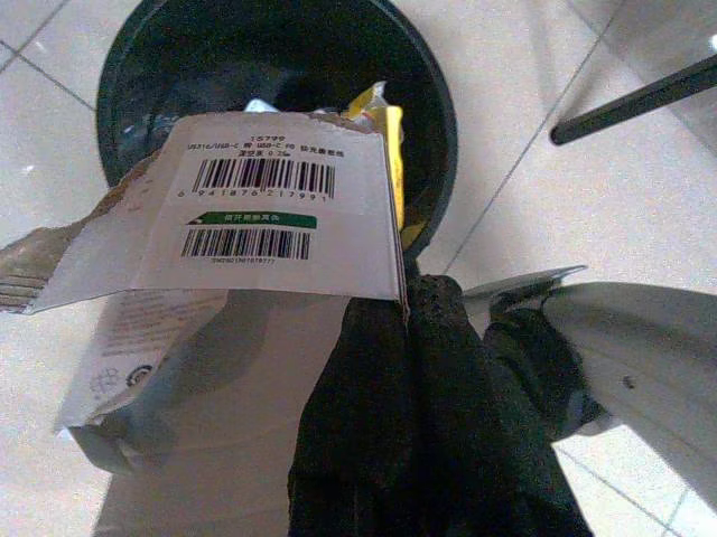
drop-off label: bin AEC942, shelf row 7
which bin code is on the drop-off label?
bin AEC942

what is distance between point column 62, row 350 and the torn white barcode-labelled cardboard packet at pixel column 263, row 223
51.3 centimeters

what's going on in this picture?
a torn white piece of packaging with barcodes is held by a gripper above a dark round bin on a tiled floor.

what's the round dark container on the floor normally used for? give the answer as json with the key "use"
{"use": "holding trash"}

